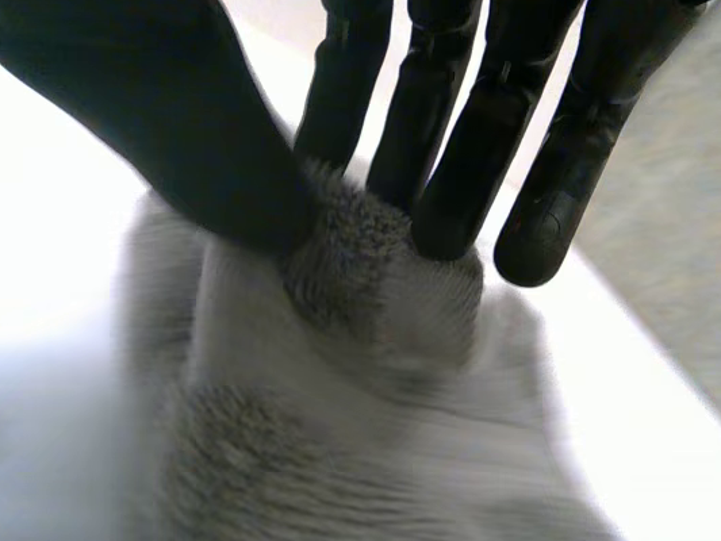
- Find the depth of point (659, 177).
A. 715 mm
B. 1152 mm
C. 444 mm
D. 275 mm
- A
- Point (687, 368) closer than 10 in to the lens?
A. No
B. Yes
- A
